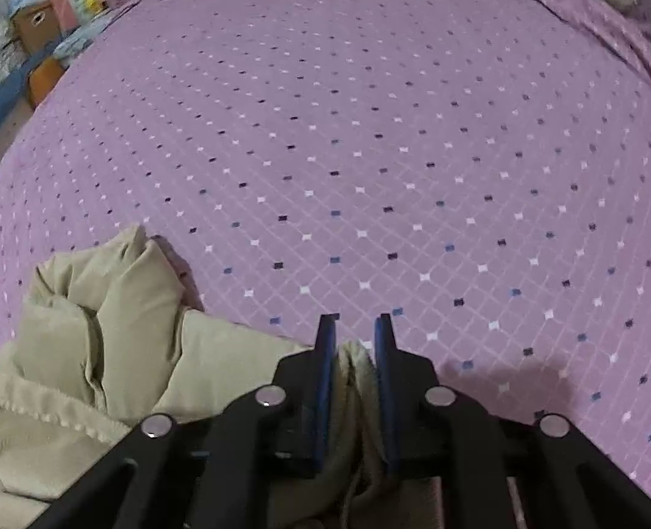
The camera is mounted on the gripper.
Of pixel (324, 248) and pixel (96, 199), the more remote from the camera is pixel (96, 199).
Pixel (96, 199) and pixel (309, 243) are 0.31 m apart.
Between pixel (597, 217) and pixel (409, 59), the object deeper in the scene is pixel (409, 59).
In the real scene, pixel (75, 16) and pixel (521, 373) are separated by 2.16 m, point to point.
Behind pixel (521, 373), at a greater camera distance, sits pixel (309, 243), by 0.09 m.
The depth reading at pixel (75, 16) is 1.25 m.
